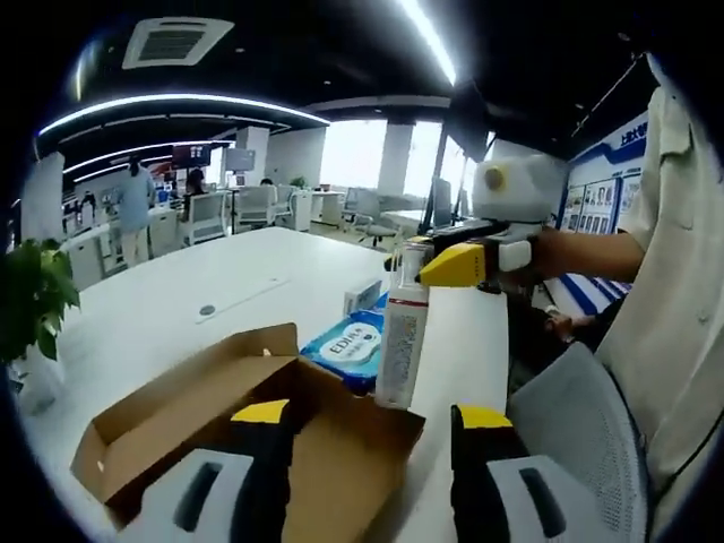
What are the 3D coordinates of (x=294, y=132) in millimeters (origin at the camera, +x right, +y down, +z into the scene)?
(-1928, -3995, 4657)

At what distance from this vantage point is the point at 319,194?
4098mm

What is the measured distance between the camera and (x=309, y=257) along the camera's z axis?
81.0cm

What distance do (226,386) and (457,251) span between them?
10.72 inches

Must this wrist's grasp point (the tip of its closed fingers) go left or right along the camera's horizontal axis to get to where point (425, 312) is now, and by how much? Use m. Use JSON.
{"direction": "right", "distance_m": 0.037}

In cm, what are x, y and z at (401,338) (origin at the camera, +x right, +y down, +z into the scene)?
(1.8, 2.9, 15.3)

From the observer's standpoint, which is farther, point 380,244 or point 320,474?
point 380,244

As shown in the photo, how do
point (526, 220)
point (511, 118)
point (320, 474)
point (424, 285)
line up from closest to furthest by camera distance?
point (424, 285) < point (526, 220) < point (320, 474) < point (511, 118)

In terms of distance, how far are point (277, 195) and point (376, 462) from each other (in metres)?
3.774

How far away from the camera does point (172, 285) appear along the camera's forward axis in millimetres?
501

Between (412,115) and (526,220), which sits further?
(412,115)

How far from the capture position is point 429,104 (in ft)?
9.370

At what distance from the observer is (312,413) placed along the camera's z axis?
0.900 ft

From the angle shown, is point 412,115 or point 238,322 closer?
point 238,322

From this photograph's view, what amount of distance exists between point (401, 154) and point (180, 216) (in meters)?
3.901

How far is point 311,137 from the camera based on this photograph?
4.553 metres

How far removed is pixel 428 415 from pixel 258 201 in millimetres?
3331

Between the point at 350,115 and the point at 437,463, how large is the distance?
5.438m

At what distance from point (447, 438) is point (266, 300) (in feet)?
1.522

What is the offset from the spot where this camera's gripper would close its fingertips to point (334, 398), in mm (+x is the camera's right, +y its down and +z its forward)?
(-40, 64, 119)

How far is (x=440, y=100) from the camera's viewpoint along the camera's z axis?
8.944 feet

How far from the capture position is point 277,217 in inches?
141.10

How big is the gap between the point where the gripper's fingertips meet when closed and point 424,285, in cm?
6.8

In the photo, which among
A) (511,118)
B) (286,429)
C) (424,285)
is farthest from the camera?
(511,118)

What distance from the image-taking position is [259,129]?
4223 millimetres

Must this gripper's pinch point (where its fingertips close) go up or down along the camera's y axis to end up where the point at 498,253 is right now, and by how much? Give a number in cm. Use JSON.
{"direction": "up", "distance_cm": 7.9}

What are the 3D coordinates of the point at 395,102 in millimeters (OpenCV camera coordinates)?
(380, -3259, 3050)
